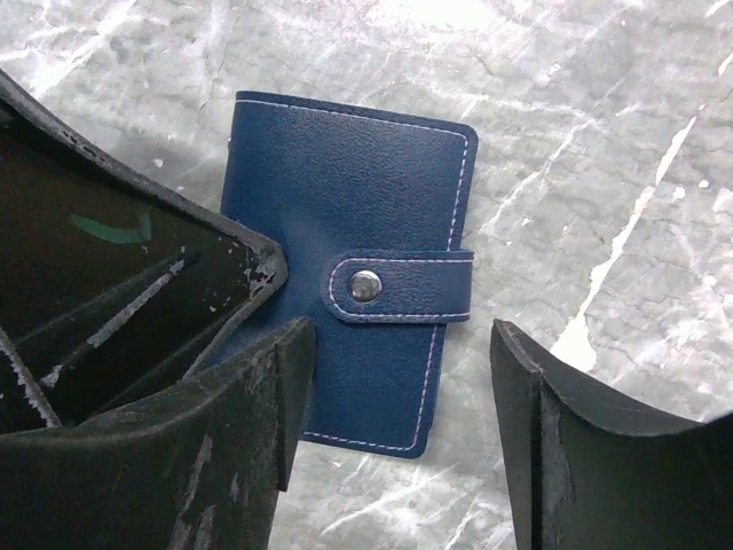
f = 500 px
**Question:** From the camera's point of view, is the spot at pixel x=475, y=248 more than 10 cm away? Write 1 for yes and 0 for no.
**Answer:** 1

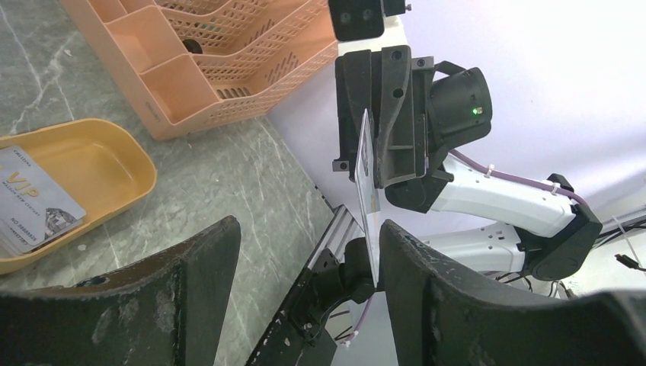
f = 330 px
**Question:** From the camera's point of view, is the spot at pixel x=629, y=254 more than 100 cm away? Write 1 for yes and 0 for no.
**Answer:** 0

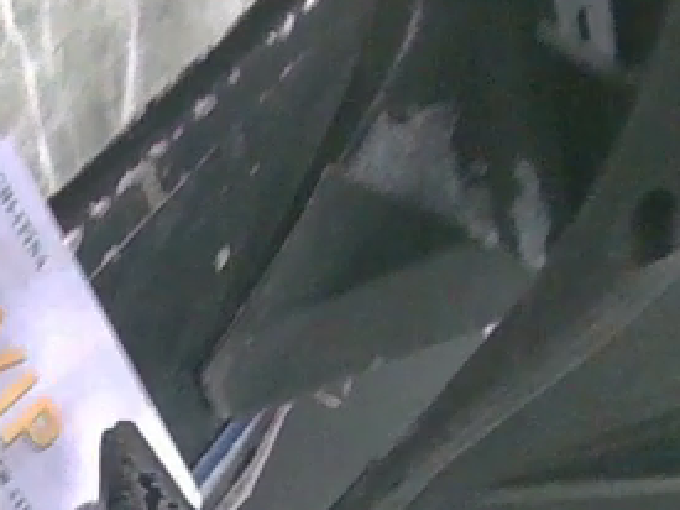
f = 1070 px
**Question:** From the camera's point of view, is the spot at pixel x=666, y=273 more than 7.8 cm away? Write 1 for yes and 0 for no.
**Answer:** 1

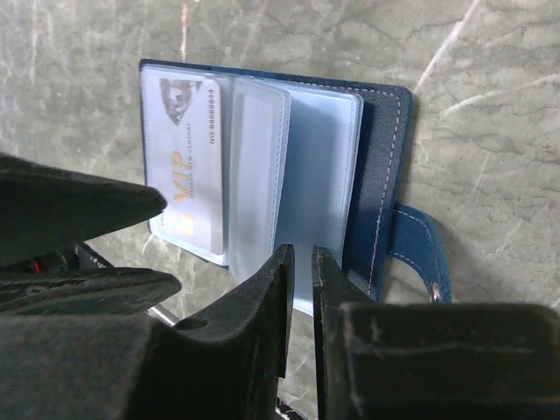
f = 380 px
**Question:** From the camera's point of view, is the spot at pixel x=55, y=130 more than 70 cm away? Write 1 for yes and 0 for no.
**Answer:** 0

